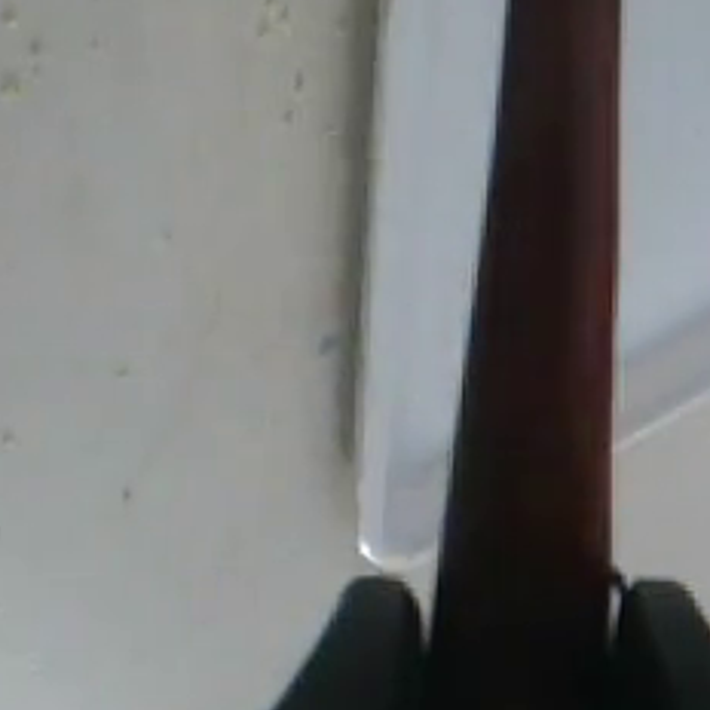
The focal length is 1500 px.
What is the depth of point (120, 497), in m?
0.289
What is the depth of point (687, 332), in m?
0.405
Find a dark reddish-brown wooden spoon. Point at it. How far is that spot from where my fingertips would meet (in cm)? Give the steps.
Where the fingertips would meet: at (516, 692), depth ≈ 12.0 cm
Dark reddish-brown wooden spoon: at (518, 638), depth ≈ 10.8 cm
Forward = object depth − fingertip depth = 10.8 − 12.0 = -1.2 cm
Right of the fingertips ≈ 0.0 cm
Down from the fingertips ≈ -0.7 cm
Total distance = √(forward² + right² + down²) = √((-1.2)² + 0.0² + (-0.7)²) = 1.4 cm
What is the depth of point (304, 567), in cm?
34.9
